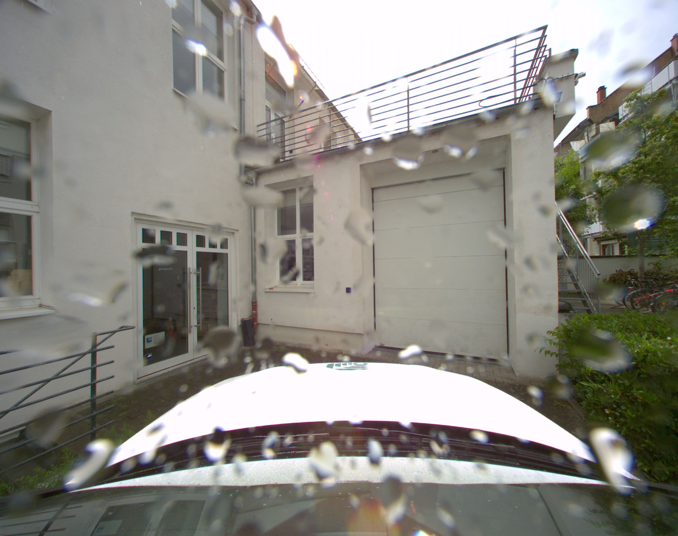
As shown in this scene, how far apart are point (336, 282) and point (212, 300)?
3.51m

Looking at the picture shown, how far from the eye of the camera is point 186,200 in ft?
15.4

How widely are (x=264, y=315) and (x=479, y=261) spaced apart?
467cm

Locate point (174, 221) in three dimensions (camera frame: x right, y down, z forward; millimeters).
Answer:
(-2998, -781, 4486)

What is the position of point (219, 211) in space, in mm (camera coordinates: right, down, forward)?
(-2594, -1135, 5286)

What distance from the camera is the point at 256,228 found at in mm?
6034

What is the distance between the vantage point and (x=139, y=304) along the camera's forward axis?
4.03 m

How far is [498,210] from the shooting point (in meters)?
4.58

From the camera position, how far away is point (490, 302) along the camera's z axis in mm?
4587

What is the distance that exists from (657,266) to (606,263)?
1.51m

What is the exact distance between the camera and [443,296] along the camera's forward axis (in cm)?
494

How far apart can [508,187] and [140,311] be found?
6.10 meters

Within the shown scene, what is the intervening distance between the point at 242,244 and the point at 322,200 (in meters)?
2.16

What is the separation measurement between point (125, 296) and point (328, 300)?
328 cm

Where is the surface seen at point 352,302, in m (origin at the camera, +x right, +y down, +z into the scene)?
(0.18, 0.69, 4.93)

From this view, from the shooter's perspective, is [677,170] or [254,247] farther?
[677,170]

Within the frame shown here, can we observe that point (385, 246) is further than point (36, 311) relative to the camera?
Yes

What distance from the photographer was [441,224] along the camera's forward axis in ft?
16.3

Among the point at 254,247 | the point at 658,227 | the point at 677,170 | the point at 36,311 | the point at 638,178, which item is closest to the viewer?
the point at 36,311

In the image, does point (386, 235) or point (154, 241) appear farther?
point (386, 235)

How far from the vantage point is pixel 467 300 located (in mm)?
4762

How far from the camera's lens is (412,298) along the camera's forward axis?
16.9 ft

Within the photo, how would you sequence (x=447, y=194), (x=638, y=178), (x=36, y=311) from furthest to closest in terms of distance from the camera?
(x=638, y=178) → (x=447, y=194) → (x=36, y=311)
